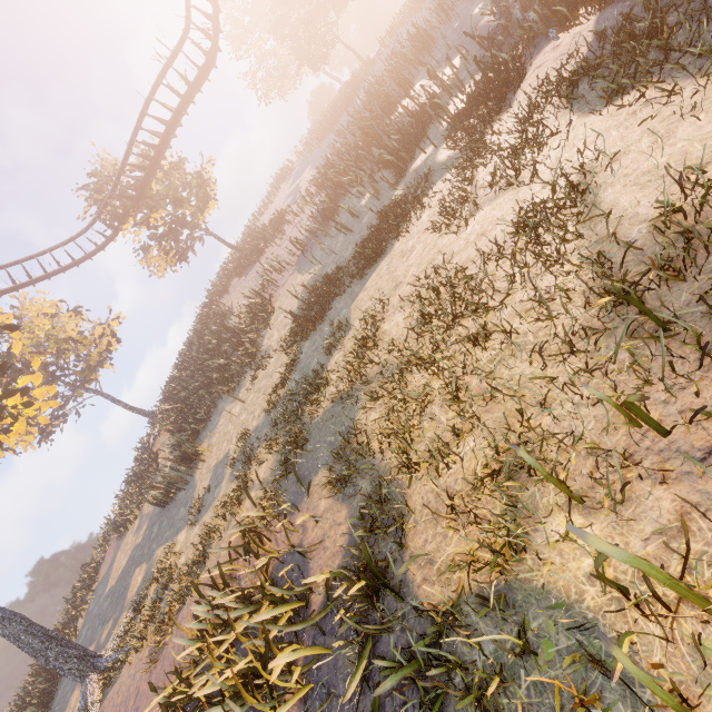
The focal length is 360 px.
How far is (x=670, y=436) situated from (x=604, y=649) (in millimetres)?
1583

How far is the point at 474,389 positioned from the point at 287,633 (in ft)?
15.0

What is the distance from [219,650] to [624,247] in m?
8.06

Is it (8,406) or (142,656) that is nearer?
(142,656)

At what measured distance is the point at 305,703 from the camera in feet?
14.2

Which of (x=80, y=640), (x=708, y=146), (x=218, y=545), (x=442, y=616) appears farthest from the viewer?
(x=80, y=640)

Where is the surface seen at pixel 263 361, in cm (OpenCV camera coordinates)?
(-405, 22, 1552)

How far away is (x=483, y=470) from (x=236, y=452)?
34.8ft

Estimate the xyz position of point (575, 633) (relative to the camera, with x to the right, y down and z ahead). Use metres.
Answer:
(1.60, 2.02, 2.59)

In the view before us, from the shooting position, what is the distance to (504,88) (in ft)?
29.1

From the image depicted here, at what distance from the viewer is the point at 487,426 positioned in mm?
4270

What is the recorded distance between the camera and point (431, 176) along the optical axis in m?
10.2

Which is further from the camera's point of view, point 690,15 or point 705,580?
point 690,15

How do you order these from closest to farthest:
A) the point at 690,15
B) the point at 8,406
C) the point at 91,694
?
1. the point at 690,15
2. the point at 91,694
3. the point at 8,406

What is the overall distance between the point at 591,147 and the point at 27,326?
28.4 m

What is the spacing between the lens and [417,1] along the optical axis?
2627 centimetres

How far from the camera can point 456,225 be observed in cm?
732

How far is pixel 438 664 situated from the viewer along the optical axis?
10.8 ft

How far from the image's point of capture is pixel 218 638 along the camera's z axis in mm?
5918

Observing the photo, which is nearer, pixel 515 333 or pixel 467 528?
pixel 467 528

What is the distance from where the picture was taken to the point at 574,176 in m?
5.30

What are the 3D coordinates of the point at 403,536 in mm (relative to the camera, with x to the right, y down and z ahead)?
(593, 2267, 4465)

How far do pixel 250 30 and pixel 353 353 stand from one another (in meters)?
54.7
